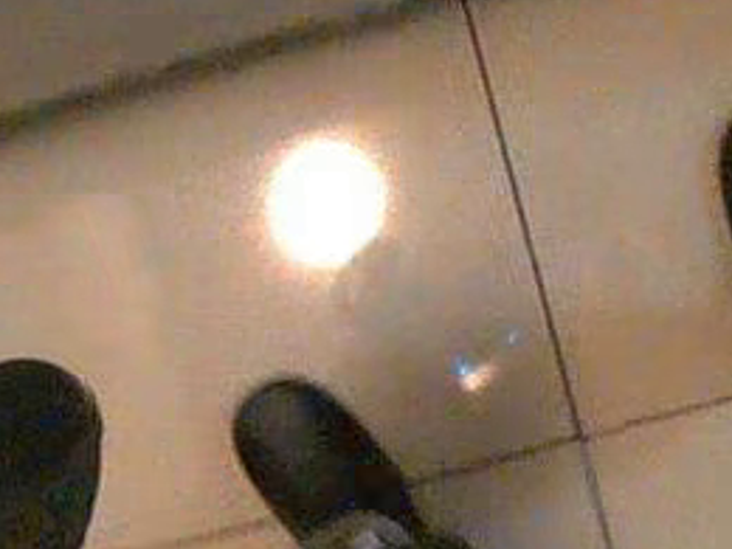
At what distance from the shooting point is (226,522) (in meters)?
0.645

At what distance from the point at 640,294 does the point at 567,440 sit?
9.1 cm

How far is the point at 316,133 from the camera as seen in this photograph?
63.3 centimetres

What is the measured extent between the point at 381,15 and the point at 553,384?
222mm

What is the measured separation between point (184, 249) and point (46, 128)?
10.0 centimetres

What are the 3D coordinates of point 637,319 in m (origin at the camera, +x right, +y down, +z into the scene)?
(0.150, 0.025, 0.635)

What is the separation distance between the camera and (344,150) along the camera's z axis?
634 millimetres

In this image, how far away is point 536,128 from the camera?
63.3 cm

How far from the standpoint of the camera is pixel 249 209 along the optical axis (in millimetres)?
637

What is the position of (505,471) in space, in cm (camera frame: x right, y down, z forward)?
(7.8, 11.1, 63.9)

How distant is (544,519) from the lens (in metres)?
0.638

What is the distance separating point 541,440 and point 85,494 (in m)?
0.554

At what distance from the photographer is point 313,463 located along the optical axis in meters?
0.618

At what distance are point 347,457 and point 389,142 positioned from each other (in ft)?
0.570

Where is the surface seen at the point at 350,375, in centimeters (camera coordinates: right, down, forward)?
(-0.9, 5.7, 64.0)

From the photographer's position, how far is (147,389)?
2.115 feet

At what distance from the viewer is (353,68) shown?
0.629 metres
